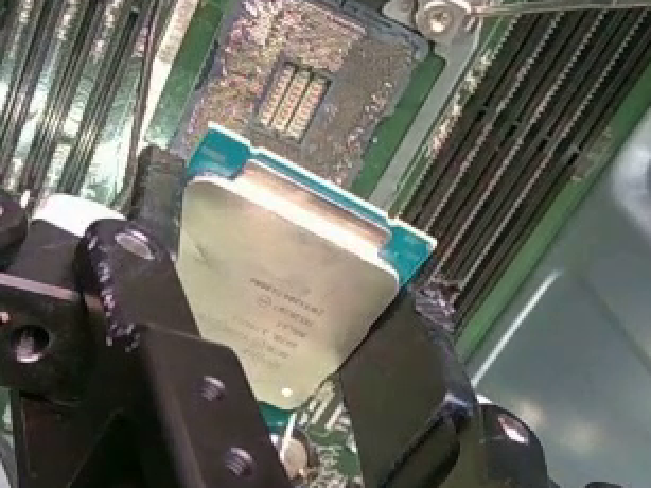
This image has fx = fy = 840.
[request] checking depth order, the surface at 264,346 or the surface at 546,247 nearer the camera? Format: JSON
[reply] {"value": "surface at 264,346"}
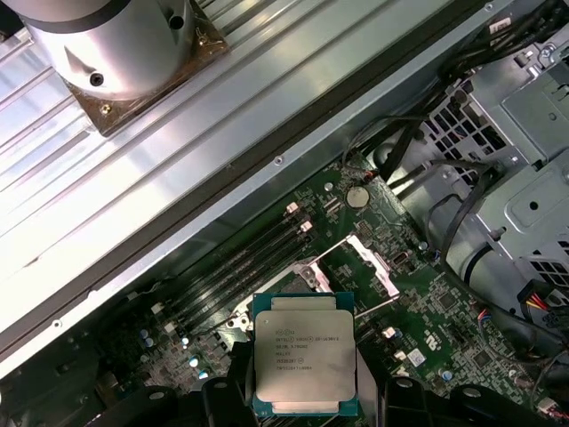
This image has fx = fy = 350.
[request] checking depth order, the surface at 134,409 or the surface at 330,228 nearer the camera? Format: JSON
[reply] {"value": "surface at 134,409"}
